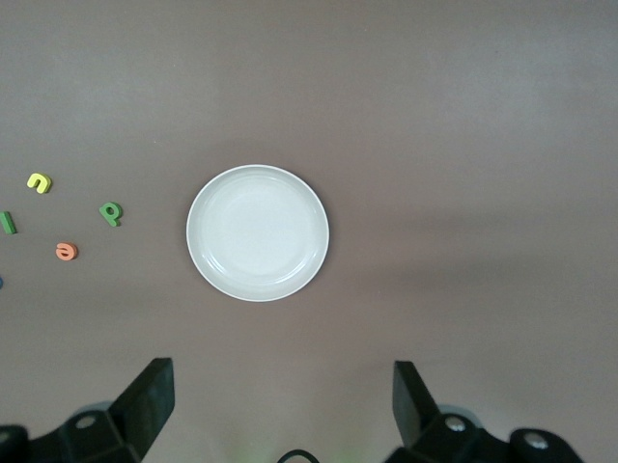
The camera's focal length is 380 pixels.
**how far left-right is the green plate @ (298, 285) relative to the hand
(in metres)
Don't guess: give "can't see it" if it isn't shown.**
can't see it

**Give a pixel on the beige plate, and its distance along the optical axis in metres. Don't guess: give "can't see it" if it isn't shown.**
(258, 232), 0.543 m

